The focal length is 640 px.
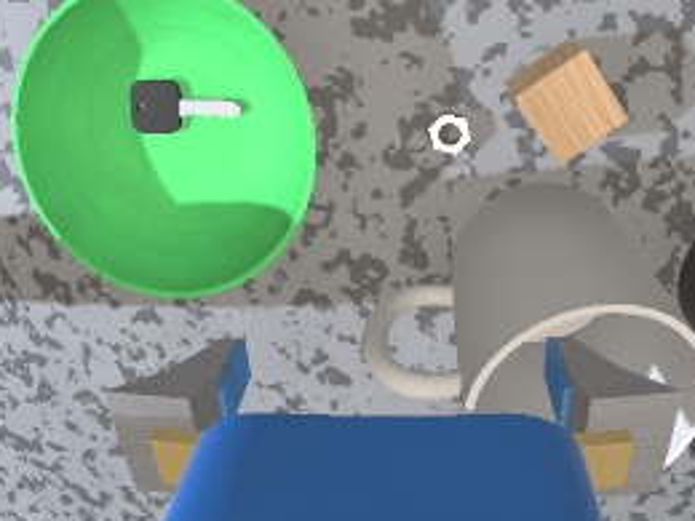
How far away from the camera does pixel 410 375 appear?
22.2cm

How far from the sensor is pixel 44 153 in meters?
0.275

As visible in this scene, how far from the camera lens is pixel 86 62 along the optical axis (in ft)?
0.876

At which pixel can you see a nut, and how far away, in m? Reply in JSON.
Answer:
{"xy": [455, 142], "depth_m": 0.272}

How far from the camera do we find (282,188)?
0.278m

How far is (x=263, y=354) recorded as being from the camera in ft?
1.114

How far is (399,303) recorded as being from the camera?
0.892 ft

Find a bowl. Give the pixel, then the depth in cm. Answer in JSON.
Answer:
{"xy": [177, 183], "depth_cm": 29.7}

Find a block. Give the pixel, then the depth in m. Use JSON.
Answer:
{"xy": [568, 100], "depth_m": 0.232}

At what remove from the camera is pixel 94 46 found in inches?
10.34

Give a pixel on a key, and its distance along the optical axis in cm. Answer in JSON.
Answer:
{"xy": [172, 108], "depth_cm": 27.8}

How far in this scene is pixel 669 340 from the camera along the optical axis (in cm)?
22.8

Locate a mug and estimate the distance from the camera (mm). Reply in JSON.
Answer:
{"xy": [538, 284], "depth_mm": 205}
